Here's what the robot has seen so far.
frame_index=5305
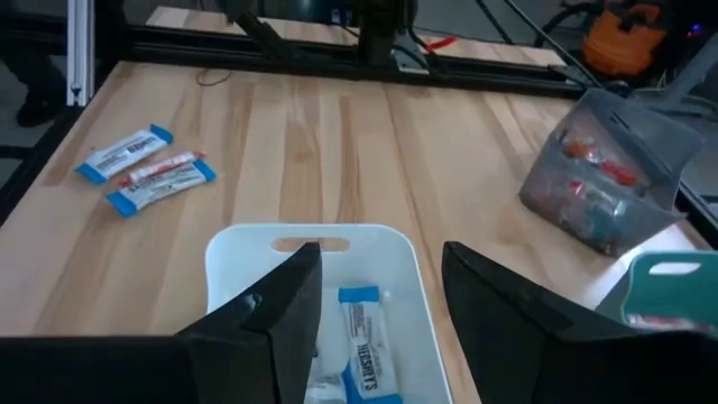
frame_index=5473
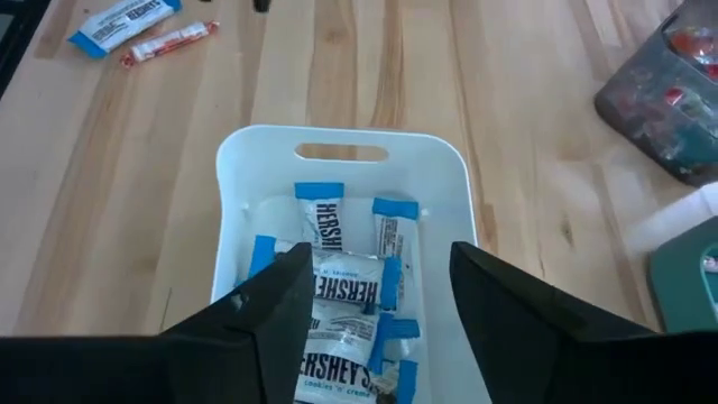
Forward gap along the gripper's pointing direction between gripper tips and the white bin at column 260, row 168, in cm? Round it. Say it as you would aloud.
Twelve centimetres

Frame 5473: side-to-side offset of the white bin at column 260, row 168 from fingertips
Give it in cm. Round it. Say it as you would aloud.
Left by seven centimetres

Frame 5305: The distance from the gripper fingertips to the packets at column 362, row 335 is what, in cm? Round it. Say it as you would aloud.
Eighteen centimetres

